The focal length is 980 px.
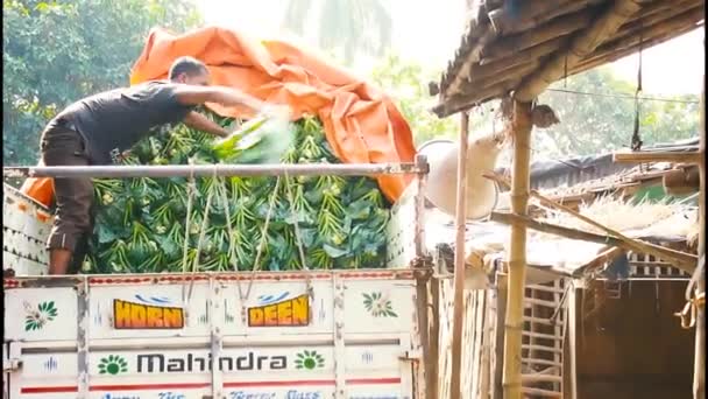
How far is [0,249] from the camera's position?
92.6 inches

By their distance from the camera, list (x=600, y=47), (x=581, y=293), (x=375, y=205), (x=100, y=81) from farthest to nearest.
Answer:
(x=100, y=81)
(x=581, y=293)
(x=375, y=205)
(x=600, y=47)

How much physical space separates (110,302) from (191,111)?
174 cm

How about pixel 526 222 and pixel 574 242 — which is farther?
pixel 574 242

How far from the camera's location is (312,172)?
5.27 meters

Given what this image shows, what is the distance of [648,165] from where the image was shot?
28.2 feet

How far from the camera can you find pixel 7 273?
5.02 m

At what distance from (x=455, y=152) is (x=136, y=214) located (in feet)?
7.69

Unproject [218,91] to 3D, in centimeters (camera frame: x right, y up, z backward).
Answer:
(-84, 67, -606)

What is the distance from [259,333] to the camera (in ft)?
16.7

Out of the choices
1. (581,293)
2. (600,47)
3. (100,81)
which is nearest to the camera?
(600,47)

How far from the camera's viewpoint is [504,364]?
5.41 m

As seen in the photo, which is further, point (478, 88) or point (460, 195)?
point (460, 195)

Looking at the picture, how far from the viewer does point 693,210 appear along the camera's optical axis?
25.7 ft

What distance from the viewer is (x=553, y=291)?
9.64 metres

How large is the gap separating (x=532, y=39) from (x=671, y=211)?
4.62m

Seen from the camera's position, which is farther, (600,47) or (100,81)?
(100,81)

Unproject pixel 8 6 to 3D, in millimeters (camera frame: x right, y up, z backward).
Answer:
(-4842, 2702, -13727)

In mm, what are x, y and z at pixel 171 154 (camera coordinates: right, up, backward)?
(-1184, 291, -6359)

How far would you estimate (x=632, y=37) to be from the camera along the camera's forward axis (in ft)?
14.5

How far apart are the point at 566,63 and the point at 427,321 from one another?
5.22 ft

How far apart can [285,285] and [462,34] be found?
1.71 metres

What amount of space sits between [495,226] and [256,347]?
5.48m
